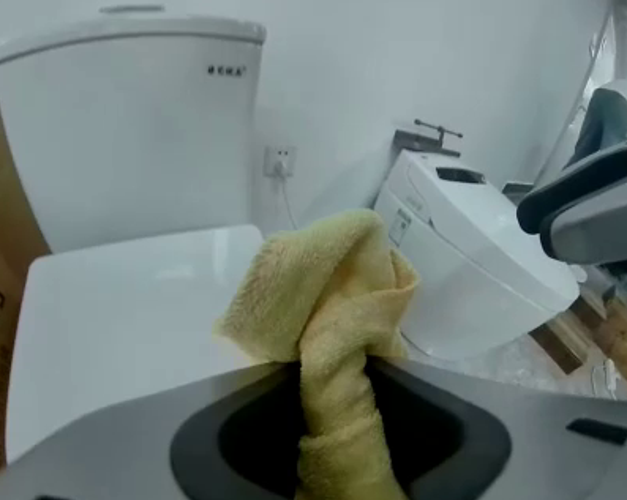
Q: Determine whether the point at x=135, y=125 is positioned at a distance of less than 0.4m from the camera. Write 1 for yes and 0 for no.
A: 1
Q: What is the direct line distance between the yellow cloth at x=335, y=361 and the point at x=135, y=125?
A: Roughly 0.355m.
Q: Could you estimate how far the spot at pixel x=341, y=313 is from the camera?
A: Roughly 0.098m.
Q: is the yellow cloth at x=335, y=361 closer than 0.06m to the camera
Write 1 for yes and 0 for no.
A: 0
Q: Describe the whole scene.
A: A gripper holds a bunched yellow cloth in front of a white toilet-like fixture with a flat, glossy lid. To the right, a white appliance with a rounded top stands near a pale wall with a socket and a plugged-in cord.
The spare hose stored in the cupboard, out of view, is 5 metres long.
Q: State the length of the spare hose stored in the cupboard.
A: The spare hose is 5 metres long.
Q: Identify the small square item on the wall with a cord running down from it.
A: It is a white electrical wall socket.
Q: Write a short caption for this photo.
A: A gripper clutches a yellow cloth in a white-walled room.
